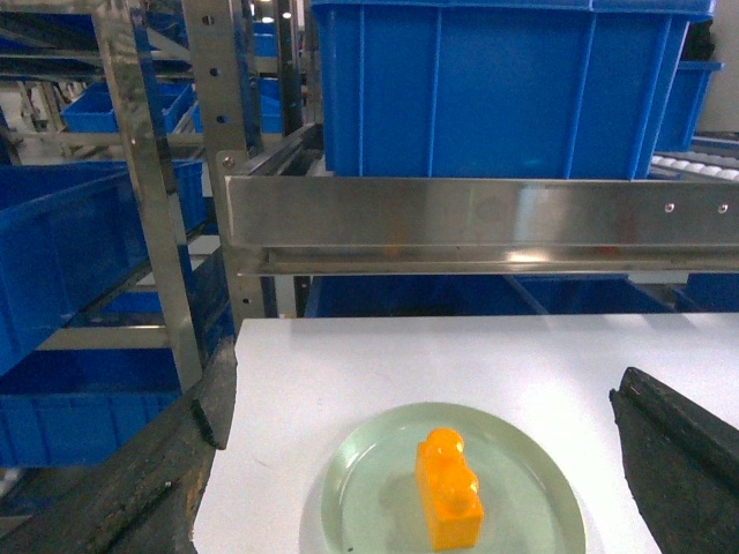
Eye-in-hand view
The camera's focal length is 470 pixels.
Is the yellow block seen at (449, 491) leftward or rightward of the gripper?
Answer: Right.
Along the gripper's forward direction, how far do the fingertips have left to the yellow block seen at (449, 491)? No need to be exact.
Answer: 5 inches.
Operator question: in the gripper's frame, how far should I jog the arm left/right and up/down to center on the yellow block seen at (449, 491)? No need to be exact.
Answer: Right: 1 inch and down: 8 inches.
